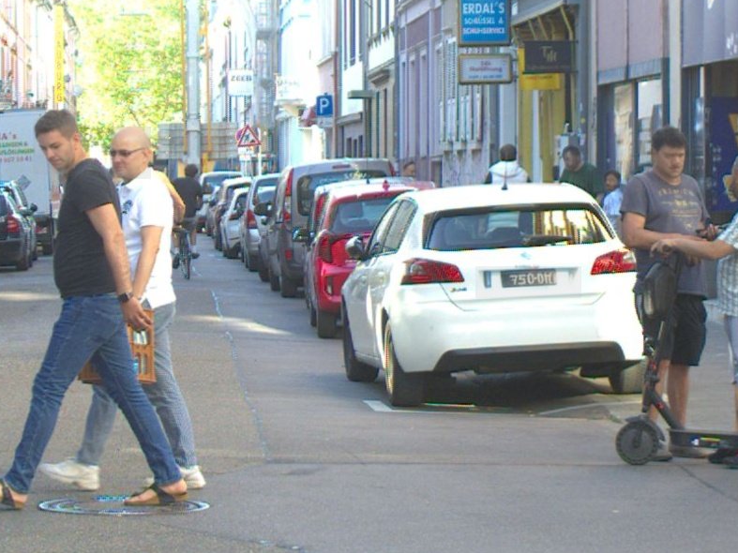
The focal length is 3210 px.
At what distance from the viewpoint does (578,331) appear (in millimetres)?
21414

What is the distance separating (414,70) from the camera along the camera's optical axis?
73100 millimetres

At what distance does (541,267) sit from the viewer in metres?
21.4

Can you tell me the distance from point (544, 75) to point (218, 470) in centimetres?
3408

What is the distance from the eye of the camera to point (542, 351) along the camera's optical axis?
21.4 meters

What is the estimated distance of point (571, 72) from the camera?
4251 cm

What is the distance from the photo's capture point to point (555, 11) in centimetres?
4454

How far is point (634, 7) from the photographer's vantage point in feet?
124

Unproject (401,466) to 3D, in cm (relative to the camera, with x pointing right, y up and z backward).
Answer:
(17, -100, -1704)

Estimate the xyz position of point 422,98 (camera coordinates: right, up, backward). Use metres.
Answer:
(1.19, 3.94, -71.94)

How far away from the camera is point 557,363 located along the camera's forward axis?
21.8 metres

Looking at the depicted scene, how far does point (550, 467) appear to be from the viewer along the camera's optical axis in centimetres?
1718

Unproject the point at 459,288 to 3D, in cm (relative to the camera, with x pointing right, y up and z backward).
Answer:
(61, -8, -2146)
